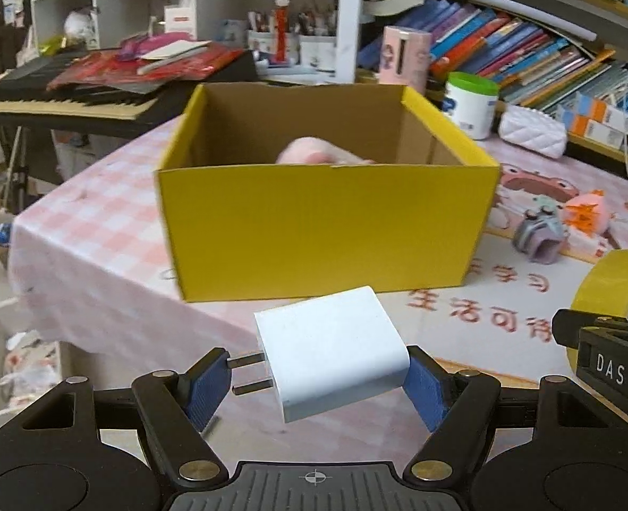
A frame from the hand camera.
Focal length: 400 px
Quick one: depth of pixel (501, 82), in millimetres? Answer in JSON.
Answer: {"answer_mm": 680}
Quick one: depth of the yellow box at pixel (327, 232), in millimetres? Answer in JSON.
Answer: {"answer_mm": 274}
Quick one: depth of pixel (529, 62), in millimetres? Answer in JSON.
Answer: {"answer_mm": 630}
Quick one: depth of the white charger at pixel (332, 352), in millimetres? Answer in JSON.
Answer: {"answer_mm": 131}
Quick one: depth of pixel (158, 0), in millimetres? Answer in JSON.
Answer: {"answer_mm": 1033}
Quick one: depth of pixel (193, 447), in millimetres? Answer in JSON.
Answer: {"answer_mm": 66}
